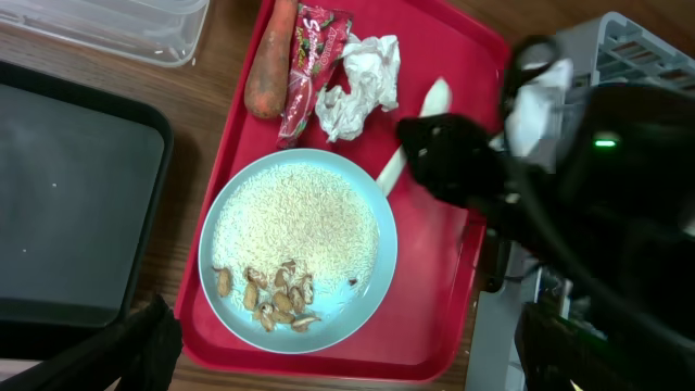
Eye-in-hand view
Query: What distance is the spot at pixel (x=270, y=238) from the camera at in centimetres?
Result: It's 32.0 cm away.
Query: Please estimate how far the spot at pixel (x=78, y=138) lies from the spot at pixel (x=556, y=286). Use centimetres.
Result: Just about 44.7 cm.
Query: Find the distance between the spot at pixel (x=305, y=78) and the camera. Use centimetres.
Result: The spot at pixel (x=305, y=78) sits about 31.2 cm away.
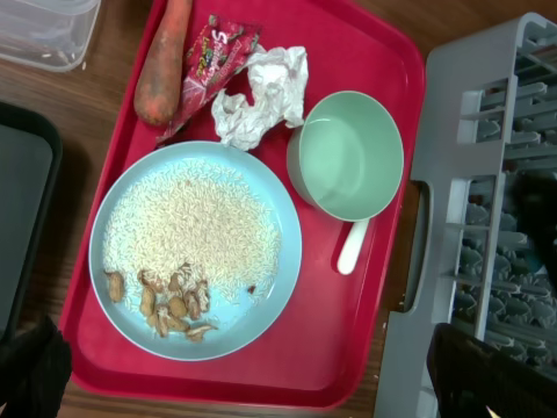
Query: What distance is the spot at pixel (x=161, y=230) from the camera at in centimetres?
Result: It's 31.2 cm away.
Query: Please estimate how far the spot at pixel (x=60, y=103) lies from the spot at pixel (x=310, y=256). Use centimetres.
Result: Just about 26.3 cm.
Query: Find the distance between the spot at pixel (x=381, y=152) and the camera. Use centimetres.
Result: The spot at pixel (x=381, y=152) sits about 39.6 cm away.
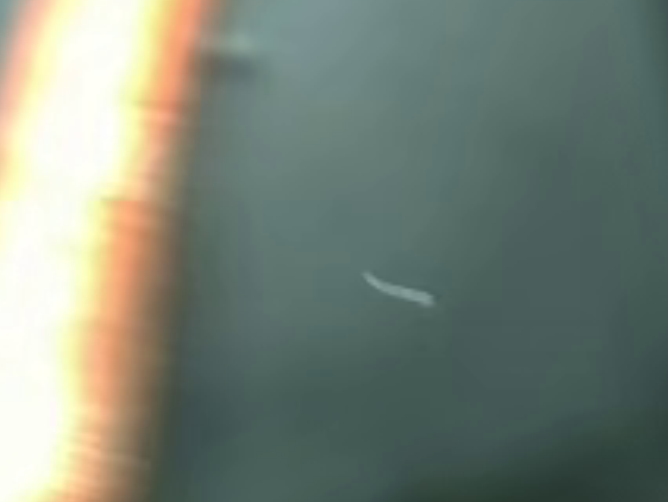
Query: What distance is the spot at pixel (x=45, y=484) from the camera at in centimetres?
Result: It's 19.5 cm away.
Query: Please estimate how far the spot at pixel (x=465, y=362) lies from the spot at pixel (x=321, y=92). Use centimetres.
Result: Just about 6.1 cm.
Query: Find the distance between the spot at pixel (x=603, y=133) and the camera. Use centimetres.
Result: The spot at pixel (x=603, y=133) sits about 20.9 cm away.
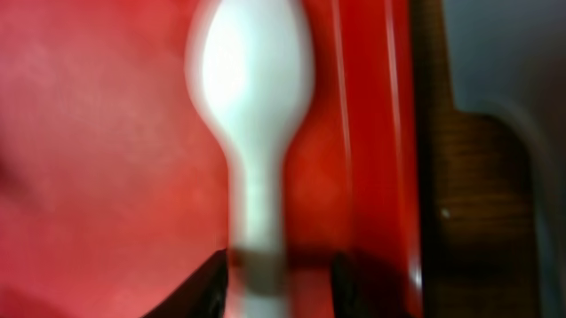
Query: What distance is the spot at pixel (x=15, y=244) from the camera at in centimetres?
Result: It's 11.2 cm away.
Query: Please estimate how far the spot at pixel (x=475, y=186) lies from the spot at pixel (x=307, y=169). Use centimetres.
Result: Just about 5.4 cm.
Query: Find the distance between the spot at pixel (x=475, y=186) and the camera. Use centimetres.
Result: The spot at pixel (x=475, y=186) sits about 9.2 cm away.
